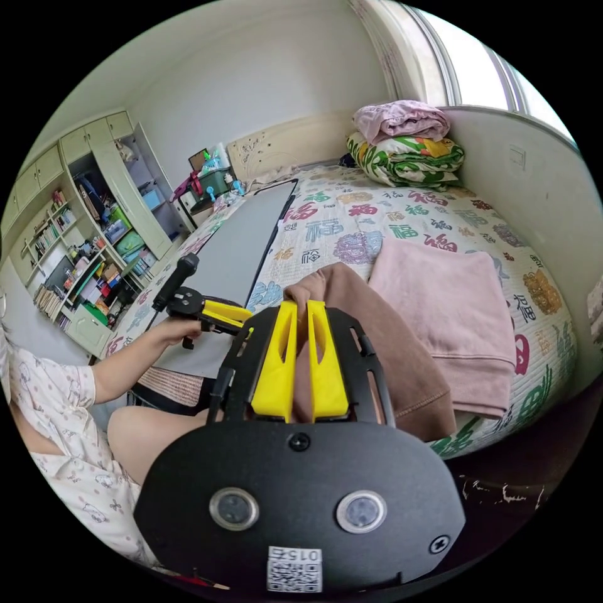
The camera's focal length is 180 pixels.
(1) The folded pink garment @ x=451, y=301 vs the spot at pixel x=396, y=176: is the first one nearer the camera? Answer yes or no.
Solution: yes
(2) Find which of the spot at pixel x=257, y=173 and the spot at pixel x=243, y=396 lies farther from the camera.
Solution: The farther one is the spot at pixel x=257, y=173.
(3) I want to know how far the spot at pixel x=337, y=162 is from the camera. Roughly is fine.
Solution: Depth: 61 inches.
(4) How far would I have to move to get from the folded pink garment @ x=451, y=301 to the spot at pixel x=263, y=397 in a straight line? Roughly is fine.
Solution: ~16 inches
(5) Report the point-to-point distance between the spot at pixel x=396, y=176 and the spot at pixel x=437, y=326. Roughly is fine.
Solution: They're about 40 inches apart.
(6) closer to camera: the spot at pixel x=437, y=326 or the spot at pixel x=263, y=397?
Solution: The spot at pixel x=263, y=397, it seems.
